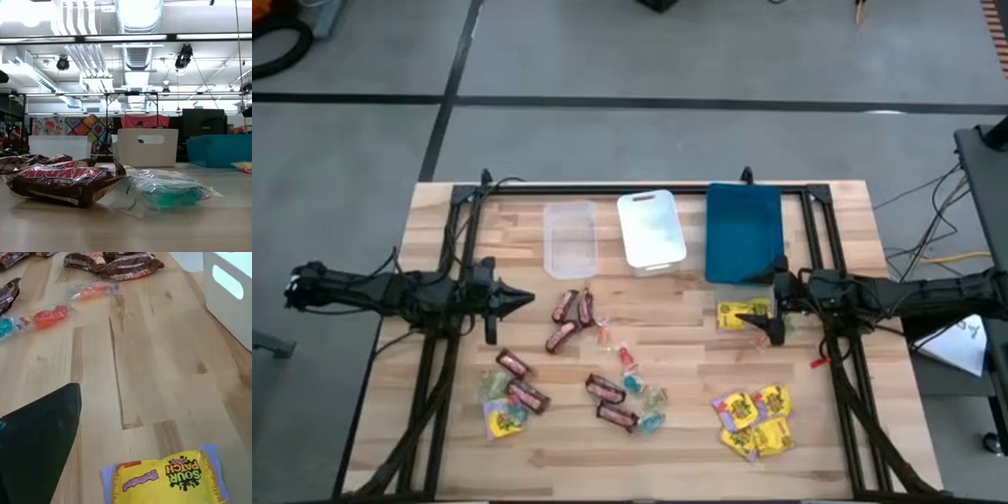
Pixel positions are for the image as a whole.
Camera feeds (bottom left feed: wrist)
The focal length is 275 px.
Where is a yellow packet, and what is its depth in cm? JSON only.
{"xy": [165, 476], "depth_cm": 17.7}
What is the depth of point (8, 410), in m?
0.223
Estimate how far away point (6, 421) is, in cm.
7.1
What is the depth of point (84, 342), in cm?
28.1
